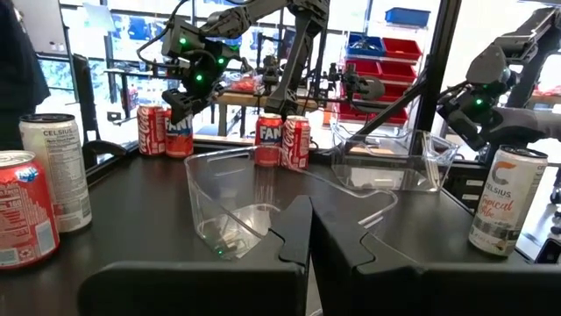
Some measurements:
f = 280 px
How much distance separates the camera from the spot at pixel (435, 151)?
Maybe 69.7 centimetres.

Can you see whether the spot at pixel (298, 132) or the spot at pixel (82, 42) is farther from the camera?
the spot at pixel (82, 42)

Please tell me the depth of the spot at pixel (50, 193) as seen from the camera.
33.4 centimetres from the camera.

State how much farther from the camera the spot at pixel (111, 56) is than the spot at pixel (54, 255).
Looks like 386.7 centimetres.

